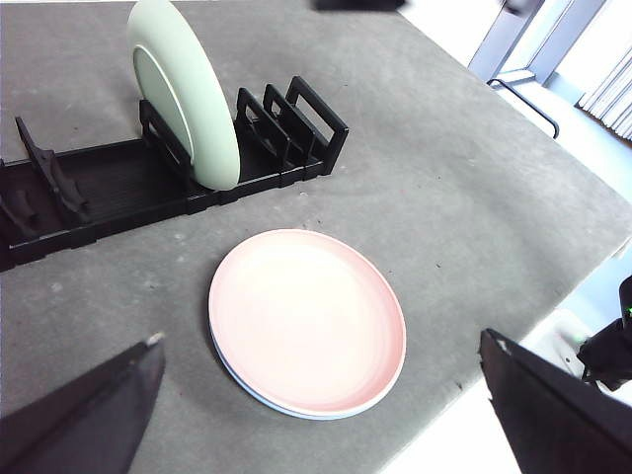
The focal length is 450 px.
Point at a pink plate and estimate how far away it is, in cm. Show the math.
Pixel: (308, 328)
Opposite edges: (210, 323), (404, 323)
Apparent size = 404 - 210 = 194 px
Actual size ≈ 19.9 cm
Depth = focal length · actual size / apparent size = 450 · 19.9 / 194 = 46.2 cm
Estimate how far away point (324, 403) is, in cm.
40.4
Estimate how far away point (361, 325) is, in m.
0.48
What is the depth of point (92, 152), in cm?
50.4
